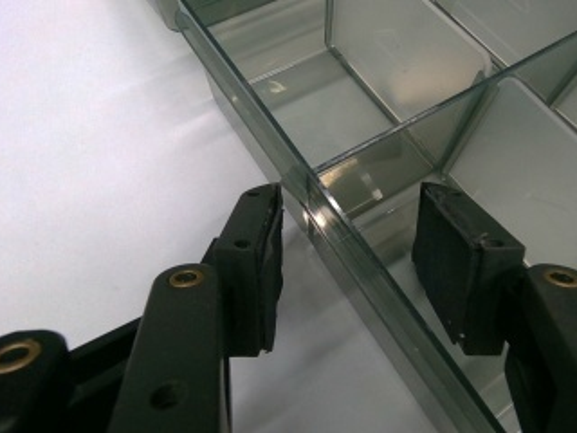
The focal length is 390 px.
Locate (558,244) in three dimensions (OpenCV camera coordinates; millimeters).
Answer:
(65, 7, 88)

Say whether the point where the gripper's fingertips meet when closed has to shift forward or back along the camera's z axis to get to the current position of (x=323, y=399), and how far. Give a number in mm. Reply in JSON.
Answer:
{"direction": "back", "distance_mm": 17}

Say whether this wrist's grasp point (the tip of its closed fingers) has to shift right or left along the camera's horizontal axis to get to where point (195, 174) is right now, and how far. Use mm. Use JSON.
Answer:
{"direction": "left", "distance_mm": 49}

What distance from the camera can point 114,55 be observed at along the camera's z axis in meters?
0.15

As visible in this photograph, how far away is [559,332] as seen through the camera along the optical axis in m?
0.05

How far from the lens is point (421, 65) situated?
0.10m

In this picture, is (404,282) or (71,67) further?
(71,67)

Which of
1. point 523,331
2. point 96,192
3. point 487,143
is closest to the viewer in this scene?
point 523,331

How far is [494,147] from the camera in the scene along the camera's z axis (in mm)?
91

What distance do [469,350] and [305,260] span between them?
50 mm

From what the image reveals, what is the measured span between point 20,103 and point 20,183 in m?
0.03

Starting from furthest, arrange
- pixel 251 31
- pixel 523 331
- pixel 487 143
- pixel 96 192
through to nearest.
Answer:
pixel 251 31
pixel 96 192
pixel 487 143
pixel 523 331

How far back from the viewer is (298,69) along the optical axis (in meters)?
0.14

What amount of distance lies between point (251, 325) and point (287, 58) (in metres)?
0.10

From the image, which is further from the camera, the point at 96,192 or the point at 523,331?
the point at 96,192

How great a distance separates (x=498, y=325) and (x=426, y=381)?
0.02 meters

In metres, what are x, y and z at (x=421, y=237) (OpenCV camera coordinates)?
(0.031, 0.005, 0.089)

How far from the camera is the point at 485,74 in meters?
0.08

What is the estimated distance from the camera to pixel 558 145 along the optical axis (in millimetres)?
75

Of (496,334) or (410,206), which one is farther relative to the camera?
(410,206)

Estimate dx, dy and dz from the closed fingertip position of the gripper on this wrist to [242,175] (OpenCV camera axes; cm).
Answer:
(-3.5, -1.9, 1.1)

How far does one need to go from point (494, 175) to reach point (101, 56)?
0.456 feet

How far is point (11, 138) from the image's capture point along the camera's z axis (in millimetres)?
132

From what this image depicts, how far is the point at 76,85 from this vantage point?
14.1cm

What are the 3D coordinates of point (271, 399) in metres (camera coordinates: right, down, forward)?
(-0.004, 0.044, 0.095)

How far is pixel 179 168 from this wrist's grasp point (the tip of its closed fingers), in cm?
6.0

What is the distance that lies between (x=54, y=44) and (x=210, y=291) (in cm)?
13.7
